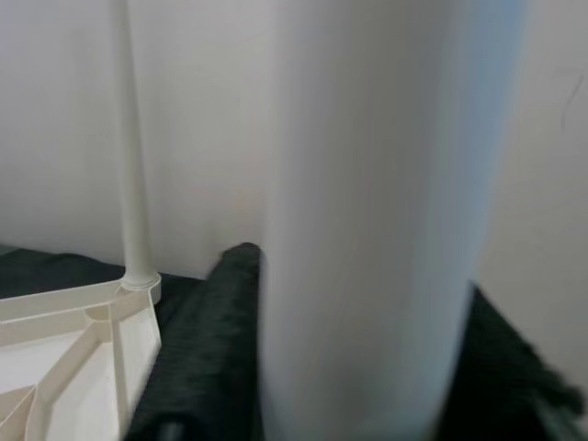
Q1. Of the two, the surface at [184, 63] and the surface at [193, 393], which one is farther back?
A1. The surface at [184, 63].

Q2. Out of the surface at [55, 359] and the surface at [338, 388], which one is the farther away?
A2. The surface at [55, 359].

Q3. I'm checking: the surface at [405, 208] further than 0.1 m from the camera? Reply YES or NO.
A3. NO.

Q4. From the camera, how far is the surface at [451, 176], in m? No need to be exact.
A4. 0.06 m.

